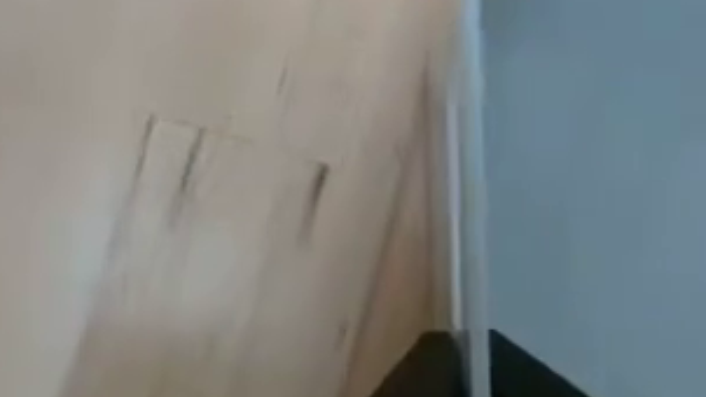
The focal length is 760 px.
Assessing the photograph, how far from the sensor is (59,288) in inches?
6.13

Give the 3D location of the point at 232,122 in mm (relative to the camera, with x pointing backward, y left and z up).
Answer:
(-160, 25, 16)

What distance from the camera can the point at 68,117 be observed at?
159 mm

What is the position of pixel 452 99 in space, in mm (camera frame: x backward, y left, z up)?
(-162, -21, 21)

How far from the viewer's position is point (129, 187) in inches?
6.23

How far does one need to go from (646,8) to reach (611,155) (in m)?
0.035

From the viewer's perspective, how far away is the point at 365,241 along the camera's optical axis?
15.9cm

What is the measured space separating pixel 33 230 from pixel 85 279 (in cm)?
1.4

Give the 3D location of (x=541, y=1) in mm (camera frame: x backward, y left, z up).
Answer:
(-166, -41, 43)

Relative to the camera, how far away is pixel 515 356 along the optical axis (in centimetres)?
9.4

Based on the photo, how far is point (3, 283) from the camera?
0.510ft

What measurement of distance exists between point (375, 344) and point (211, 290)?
3.6 centimetres

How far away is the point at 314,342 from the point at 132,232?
0.143 feet

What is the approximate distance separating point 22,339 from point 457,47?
10.8cm

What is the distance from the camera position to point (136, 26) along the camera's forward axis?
0.162 metres

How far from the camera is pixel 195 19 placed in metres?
0.162

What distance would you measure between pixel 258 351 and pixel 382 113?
0.184 feet

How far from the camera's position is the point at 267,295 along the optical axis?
0.157 m
